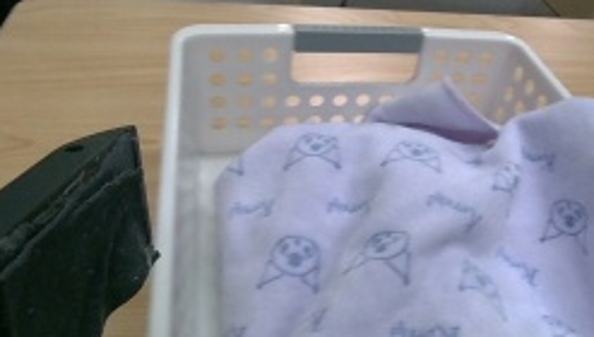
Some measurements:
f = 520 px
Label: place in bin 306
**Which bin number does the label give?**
Bin 306

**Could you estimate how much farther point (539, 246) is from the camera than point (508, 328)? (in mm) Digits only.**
46

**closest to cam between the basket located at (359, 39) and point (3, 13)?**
basket located at (359, 39)

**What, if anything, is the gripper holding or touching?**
The gripper doesn't appear to be holding or touching anything.

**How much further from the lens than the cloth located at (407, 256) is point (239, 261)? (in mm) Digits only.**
37

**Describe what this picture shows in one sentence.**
A pale purple cloth printed with cartoon faces lies in a white plastic basket on a wooden surface, with a black gripper part at the left.

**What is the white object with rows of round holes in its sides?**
A plastic basket

